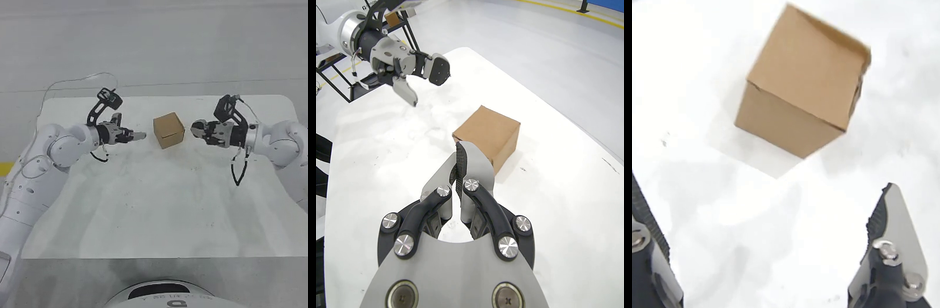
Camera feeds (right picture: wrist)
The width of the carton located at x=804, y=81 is 82 mm.
